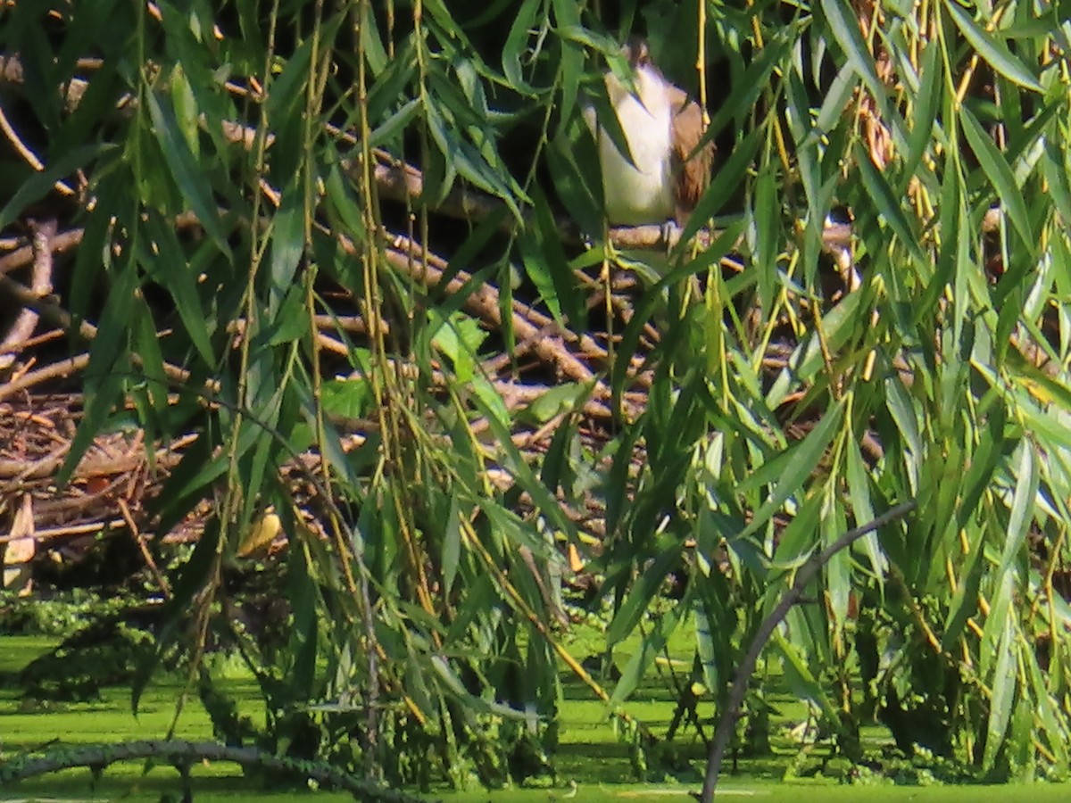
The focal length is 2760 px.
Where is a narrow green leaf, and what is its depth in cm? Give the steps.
Pixel: (186, 171)
Edge pixels: (148, 92), (227, 252)
Size in pixels = sqrt((227 - 148)^2 + (252 - 92)^2) = 178 px
True size ≈ 11.0 cm
Depth = focal length * true size / size in pixels = 2760 * 11.0 / 178 = 170.6 cm
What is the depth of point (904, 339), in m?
1.813
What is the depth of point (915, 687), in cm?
201.1
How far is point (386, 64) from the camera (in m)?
1.782
